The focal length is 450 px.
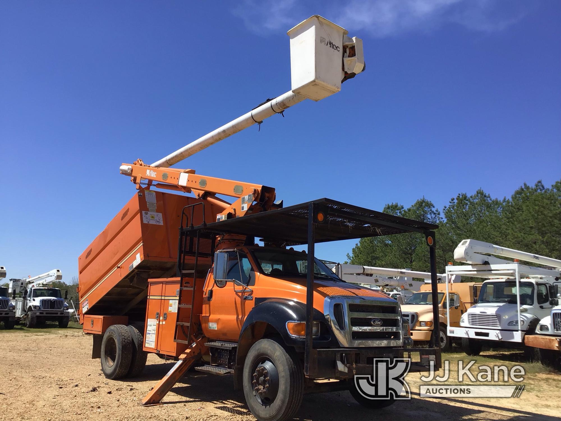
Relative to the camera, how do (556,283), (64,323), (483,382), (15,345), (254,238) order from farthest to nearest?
(64,323)
(15,345)
(556,283)
(483,382)
(254,238)

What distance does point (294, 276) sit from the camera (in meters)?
6.59

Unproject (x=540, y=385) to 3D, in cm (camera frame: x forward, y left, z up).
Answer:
(907, -527, -355)

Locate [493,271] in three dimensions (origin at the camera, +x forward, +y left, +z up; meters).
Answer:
(12.95, -6.18, -1.77)

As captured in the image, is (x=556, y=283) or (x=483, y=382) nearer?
(x=483, y=382)

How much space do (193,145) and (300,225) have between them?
319 centimetres

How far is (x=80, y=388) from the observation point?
7965 millimetres

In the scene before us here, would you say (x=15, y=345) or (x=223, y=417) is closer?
(x=223, y=417)

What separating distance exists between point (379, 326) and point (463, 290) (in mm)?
12738

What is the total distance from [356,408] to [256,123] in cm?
471

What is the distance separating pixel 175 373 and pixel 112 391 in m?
1.64

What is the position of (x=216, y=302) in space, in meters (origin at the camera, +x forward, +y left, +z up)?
(6.98, 1.01, -1.43)

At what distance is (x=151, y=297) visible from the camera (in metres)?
8.43

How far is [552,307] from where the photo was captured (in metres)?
13.0

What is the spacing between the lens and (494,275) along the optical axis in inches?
544

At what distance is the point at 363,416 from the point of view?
6387 mm

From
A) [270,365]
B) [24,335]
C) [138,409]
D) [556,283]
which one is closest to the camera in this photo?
[270,365]

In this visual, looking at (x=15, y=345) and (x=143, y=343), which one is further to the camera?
(x=15, y=345)

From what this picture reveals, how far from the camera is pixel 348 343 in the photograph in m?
5.34

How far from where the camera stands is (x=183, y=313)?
294 inches

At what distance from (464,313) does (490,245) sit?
247cm

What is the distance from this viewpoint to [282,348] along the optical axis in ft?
17.6

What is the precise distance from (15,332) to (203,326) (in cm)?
2013
